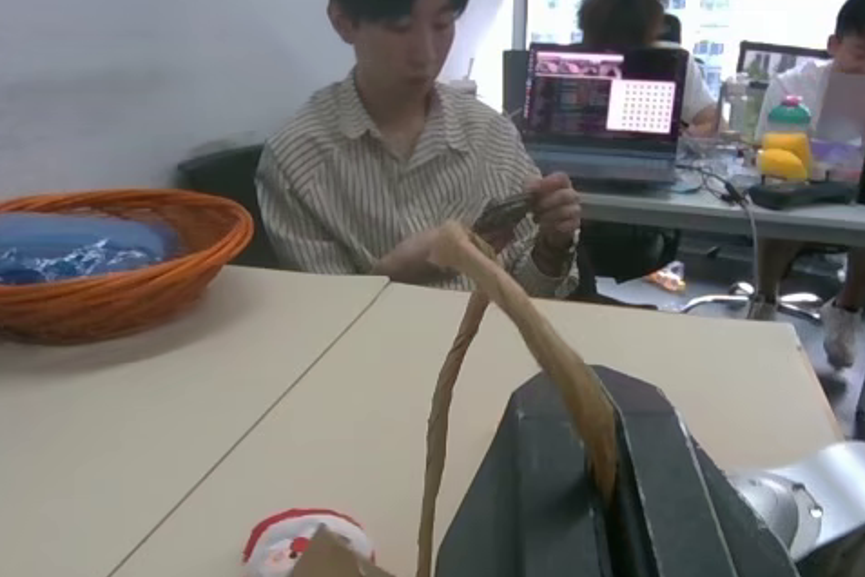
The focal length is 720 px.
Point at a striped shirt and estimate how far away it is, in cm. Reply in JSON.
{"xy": [341, 198], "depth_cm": 98.3}
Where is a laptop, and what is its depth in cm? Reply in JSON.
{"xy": [602, 111], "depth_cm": 133.1}
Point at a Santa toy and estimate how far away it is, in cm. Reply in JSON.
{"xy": [281, 537], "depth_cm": 37.0}
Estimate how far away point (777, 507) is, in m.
0.28
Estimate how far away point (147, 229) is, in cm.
77.8
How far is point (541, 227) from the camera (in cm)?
94.4
